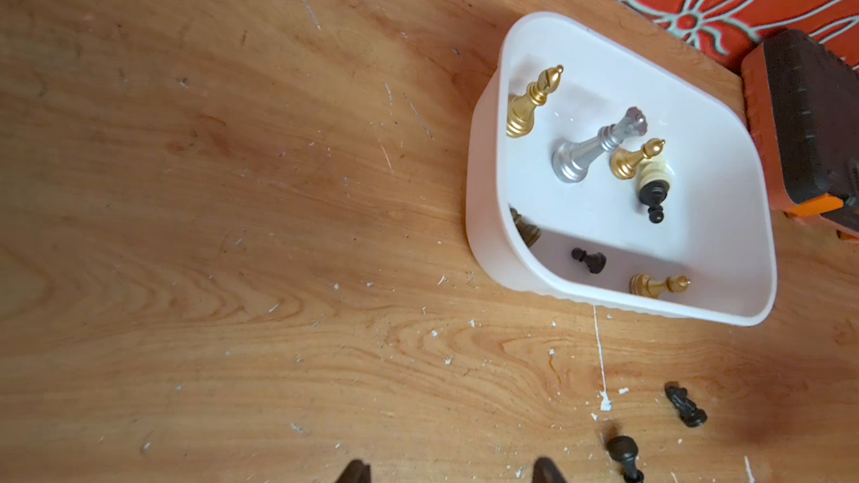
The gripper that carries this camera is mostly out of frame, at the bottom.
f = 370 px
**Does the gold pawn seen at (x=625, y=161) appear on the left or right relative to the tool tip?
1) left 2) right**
2

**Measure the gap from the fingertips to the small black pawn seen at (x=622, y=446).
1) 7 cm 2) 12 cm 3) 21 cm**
3

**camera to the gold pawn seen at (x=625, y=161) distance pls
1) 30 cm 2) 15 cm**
1

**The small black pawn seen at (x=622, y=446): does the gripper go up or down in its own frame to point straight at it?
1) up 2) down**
2

